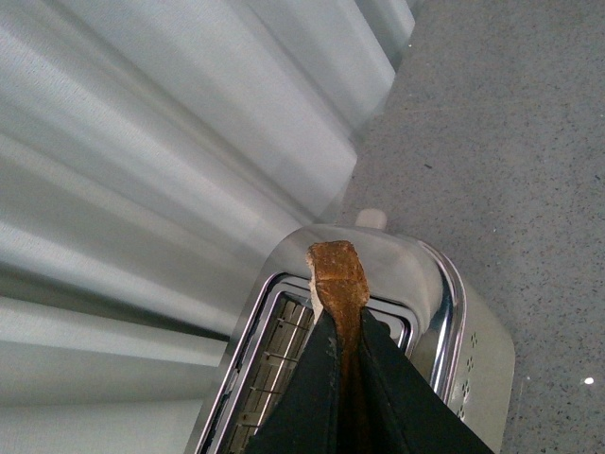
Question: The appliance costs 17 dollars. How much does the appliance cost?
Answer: 17 dollars

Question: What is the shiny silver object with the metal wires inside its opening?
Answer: It is a toaster.

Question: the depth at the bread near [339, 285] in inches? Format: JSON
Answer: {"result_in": 3.9}

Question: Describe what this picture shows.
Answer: A dark gripper holds a brown slice of bread over a silver toaster on a grey speckled surface, next to a ridged white panel.

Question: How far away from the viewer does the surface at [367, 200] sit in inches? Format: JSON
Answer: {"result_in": 19.4}

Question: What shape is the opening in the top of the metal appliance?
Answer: A long rectangle with rounded corners

